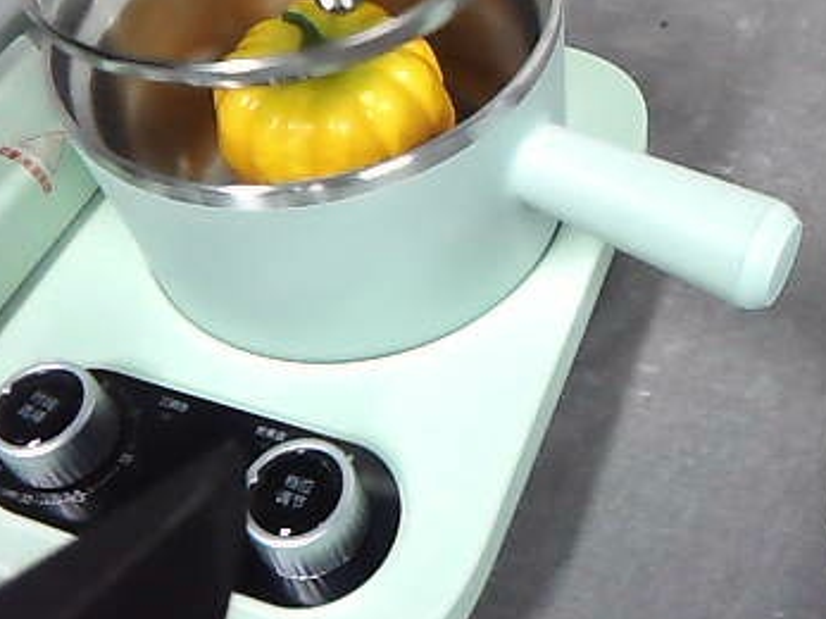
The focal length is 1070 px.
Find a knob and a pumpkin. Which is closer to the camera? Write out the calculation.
Knob: pixel (53, 424), depth ≈ 31.1 cm
Pumpkin: pixel (339, 122), depth ≈ 35.0 cm
Compare the depths: 31.1 < 35.0
Closer: knob
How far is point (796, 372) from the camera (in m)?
0.395
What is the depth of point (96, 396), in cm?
31.7
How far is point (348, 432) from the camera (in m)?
0.328
